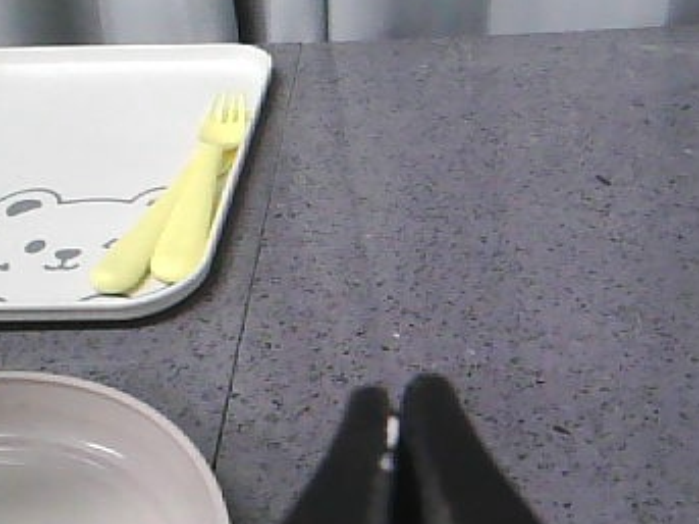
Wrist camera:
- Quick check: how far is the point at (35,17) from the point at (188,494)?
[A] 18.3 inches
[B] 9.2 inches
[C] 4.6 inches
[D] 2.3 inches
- [A]
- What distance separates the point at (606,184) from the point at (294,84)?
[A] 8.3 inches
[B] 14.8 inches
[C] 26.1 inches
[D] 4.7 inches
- [A]
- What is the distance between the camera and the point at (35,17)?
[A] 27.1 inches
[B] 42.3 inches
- [A]
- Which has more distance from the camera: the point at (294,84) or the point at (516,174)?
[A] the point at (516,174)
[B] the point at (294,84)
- [B]
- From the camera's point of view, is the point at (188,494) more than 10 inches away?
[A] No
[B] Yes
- [B]
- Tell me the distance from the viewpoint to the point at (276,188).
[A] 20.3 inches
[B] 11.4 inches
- [A]
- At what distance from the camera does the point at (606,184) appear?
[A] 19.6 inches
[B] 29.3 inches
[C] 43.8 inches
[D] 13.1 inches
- [A]
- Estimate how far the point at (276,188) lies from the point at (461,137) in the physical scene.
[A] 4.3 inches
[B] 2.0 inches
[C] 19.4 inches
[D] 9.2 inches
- [A]
